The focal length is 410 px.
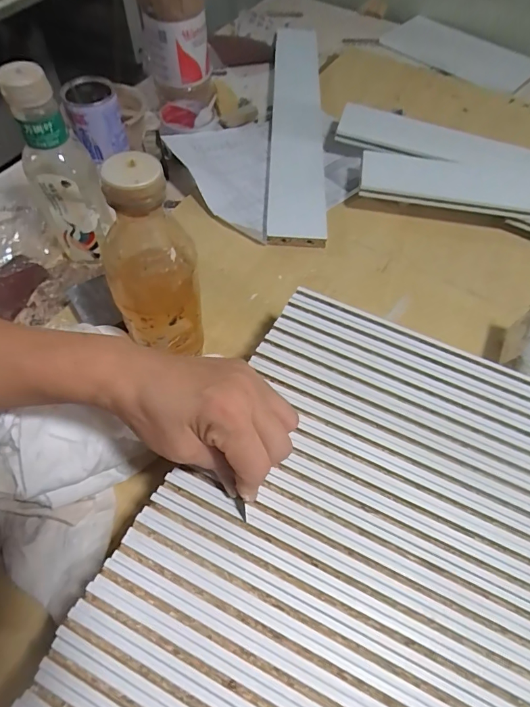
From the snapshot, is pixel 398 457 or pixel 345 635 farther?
pixel 398 457

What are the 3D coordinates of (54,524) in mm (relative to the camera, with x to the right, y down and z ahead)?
(-171, 140, 331)

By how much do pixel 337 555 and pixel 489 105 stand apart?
78.3 cm

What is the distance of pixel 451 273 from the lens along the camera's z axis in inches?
19.83

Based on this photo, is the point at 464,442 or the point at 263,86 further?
the point at 263,86

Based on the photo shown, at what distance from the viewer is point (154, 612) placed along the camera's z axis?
0.816 feet

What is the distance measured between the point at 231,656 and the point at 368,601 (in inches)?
3.54

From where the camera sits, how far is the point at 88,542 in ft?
1.052

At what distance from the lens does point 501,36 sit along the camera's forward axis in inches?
33.48

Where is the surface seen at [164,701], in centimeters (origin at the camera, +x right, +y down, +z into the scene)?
(-5.6, 19.5, 22.8)

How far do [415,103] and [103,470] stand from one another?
73.3 cm

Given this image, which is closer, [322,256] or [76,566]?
[76,566]

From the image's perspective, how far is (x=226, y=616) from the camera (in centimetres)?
24.9

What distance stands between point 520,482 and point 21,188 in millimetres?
678

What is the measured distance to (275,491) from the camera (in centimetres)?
28.8

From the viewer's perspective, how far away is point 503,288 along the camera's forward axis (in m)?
0.496

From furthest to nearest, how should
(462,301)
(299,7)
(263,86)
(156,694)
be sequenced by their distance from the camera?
(299,7) → (263,86) → (462,301) → (156,694)

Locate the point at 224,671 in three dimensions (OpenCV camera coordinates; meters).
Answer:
(-0.024, 0.184, 0.235)

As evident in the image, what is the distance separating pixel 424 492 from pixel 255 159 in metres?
0.497

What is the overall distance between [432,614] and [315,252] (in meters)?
0.386

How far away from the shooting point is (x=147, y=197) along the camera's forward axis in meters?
0.254

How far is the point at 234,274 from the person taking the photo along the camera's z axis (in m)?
0.485

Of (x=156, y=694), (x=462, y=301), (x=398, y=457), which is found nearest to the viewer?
(x=156, y=694)
